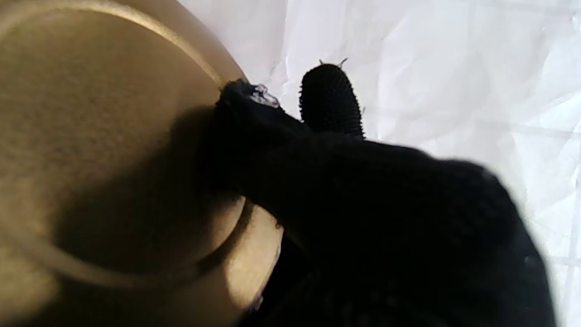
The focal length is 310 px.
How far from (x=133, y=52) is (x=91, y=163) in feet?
0.11

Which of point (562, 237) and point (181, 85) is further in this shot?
point (562, 237)

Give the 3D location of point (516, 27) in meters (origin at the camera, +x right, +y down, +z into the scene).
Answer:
(0.213, -0.129, 0.298)

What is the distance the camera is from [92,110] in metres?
0.07

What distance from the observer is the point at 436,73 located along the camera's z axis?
0.29 meters

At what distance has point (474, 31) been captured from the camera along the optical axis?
0.975 ft

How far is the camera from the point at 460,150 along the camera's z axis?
0.934ft

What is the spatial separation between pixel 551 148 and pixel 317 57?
227mm

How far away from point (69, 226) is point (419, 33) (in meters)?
0.32

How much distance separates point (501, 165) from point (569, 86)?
0.10 meters

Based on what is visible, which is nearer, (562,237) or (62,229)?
(62,229)

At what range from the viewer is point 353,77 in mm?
293

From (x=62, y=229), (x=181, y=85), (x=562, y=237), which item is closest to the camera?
(x=62, y=229)

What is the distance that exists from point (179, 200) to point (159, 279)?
0.066 feet

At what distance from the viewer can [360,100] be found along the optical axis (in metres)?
0.29

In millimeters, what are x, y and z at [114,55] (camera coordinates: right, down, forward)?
(-45, -28, 76)

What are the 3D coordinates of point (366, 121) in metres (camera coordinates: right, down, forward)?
(0.070, -0.039, 0.288)

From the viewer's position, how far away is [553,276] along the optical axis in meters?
0.28

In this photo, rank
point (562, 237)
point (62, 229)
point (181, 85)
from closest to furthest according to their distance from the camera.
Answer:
point (62, 229) → point (181, 85) → point (562, 237)

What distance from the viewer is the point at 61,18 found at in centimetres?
6.7

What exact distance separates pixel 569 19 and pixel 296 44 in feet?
0.86

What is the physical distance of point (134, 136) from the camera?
7.5 centimetres
